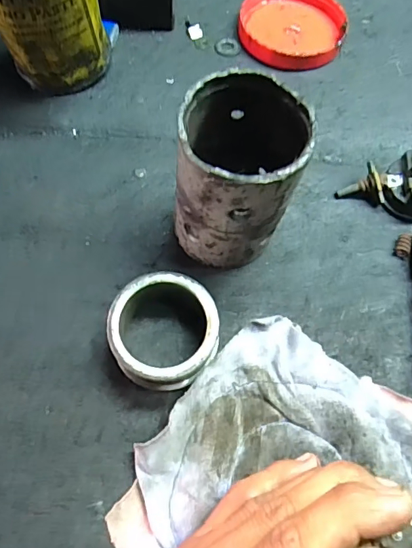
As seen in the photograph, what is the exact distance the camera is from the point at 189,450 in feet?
0.820

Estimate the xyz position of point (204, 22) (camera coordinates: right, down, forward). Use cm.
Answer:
(-0.2, -22.1, 39.3)

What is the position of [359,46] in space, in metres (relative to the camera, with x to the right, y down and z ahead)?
(0.133, -0.199, 0.393)

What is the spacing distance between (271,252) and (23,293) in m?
0.164

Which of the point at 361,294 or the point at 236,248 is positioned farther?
the point at 361,294

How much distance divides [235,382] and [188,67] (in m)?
0.256

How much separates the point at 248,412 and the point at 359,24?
14.02 inches

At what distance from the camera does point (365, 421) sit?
0.846ft

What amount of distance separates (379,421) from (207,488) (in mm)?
105

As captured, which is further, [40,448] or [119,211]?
[119,211]

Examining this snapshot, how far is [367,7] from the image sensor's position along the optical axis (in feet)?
1.362

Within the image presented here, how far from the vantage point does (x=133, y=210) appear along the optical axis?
1.031 feet

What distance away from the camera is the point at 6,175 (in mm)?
323

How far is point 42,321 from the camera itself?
283 mm

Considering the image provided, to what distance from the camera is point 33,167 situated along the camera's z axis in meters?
0.327

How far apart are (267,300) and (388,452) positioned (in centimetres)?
10.9

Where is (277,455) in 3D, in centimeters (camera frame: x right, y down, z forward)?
(3.8, 9.8, 24.9)

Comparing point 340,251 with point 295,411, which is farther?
point 340,251

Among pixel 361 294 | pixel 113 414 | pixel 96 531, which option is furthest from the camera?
pixel 361 294

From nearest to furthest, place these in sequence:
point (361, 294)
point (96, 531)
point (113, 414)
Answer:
point (96, 531) → point (113, 414) → point (361, 294)

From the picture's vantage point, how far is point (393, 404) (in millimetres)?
270

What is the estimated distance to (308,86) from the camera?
370mm

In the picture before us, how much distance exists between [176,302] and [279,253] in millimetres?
78
